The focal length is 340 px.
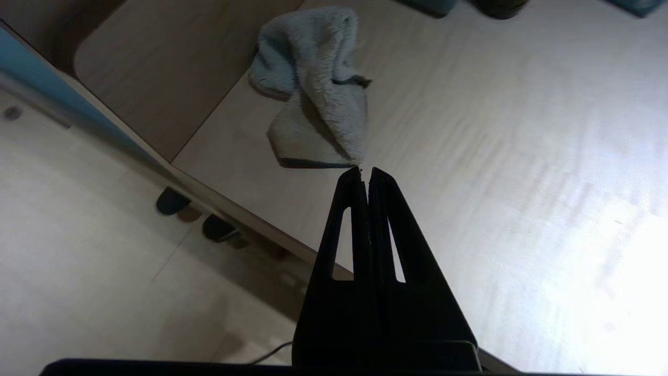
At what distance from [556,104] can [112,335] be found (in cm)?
112.2

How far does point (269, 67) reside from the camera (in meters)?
0.354

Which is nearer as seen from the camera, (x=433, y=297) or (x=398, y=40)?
(x=433, y=297)

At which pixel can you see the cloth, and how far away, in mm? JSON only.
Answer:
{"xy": [315, 89], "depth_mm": 310}

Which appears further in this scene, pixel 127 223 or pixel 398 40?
pixel 127 223

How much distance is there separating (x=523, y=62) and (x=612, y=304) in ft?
0.881

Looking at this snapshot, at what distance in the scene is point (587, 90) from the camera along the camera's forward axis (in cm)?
38.2

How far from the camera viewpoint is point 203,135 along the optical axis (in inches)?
13.71

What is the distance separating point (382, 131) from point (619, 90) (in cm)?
28.1

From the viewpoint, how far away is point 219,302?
920mm

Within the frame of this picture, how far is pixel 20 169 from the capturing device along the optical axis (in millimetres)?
1052

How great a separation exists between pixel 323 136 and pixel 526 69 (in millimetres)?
252

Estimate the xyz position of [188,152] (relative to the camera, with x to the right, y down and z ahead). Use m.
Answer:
(-0.147, -0.040, 0.342)

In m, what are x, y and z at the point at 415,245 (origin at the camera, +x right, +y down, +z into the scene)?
(0.023, 0.015, 0.097)

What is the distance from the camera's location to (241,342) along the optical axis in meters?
0.895

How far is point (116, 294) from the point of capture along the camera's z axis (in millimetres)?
932

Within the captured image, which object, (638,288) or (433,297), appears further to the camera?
(638,288)

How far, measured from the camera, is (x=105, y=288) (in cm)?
93.8
